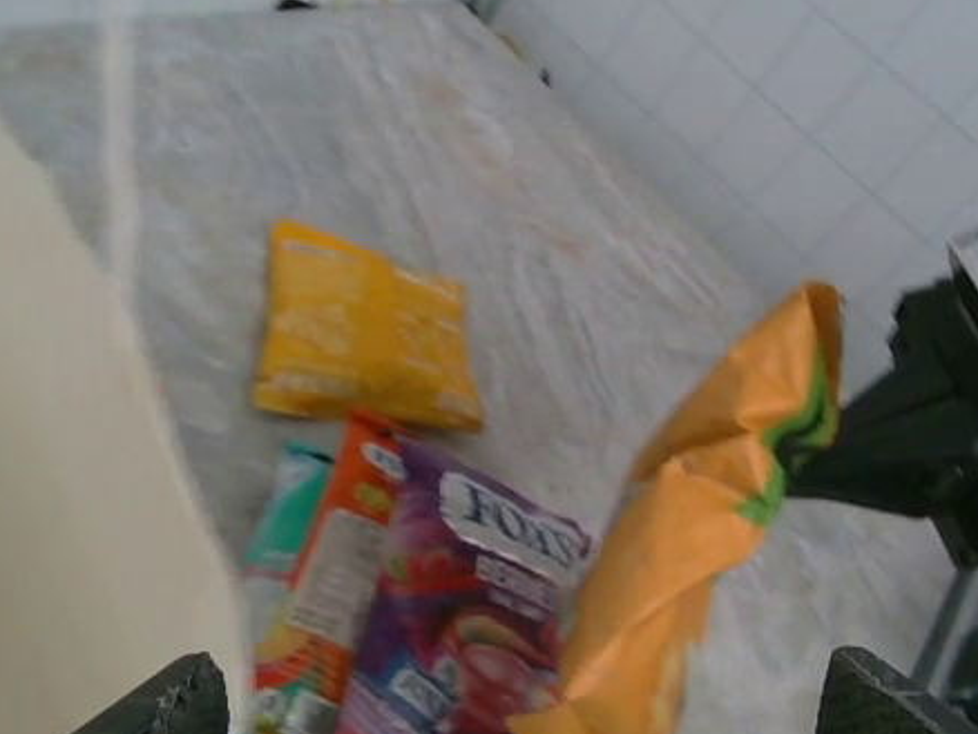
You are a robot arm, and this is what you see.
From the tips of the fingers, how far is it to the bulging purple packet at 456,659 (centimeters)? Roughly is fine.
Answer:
27 centimeters
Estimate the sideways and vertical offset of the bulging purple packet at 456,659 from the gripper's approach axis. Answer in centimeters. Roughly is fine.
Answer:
2 centimeters left, then 18 centimeters down
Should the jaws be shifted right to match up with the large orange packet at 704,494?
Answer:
yes
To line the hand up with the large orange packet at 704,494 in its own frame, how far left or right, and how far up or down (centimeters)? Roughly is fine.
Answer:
5 centimeters right, then 7 centimeters down
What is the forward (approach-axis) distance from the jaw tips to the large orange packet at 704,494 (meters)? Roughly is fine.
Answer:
0.14 meters
